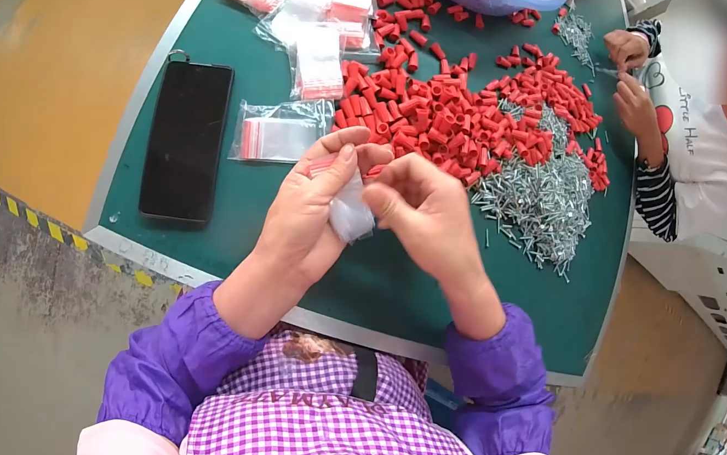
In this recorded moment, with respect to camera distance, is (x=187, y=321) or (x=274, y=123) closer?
(x=187, y=321)

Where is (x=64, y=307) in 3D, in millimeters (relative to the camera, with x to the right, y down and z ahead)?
(-1091, 311, 851)

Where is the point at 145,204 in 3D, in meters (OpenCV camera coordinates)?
(-0.209, -0.022, 0.275)

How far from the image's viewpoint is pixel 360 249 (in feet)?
1.101

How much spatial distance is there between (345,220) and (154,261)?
0.199 meters

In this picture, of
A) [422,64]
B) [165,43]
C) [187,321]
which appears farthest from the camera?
[422,64]

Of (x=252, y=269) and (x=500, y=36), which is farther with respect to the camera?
(x=500, y=36)

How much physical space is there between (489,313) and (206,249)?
27.2cm

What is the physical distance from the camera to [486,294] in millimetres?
270

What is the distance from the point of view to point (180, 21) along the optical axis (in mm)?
286

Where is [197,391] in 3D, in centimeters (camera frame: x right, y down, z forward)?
(-14.3, 14.9, 24.8)

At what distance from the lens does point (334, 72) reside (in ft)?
1.053

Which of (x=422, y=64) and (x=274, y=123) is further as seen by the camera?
(x=422, y=64)

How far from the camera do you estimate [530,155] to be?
0.375 meters

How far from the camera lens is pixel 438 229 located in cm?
25.3

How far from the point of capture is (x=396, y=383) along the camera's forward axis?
1.080 ft

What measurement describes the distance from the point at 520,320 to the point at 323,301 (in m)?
0.201

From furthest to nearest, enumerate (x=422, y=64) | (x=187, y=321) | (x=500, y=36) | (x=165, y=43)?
(x=500, y=36), (x=422, y=64), (x=165, y=43), (x=187, y=321)

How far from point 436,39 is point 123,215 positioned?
428 millimetres

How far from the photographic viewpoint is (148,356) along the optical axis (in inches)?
9.46

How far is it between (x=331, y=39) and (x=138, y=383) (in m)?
0.389

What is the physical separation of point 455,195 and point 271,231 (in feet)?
0.478

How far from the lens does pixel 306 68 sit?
31.7 cm
